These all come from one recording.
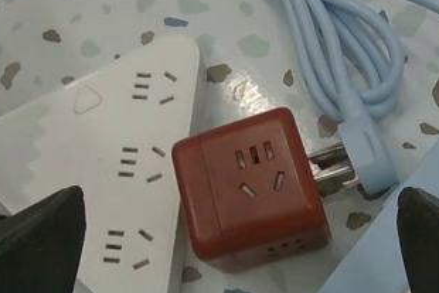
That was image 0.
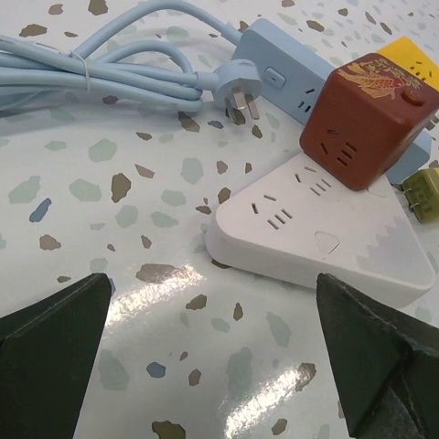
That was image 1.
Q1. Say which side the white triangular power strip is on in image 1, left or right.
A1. right

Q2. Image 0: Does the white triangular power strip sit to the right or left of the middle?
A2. left

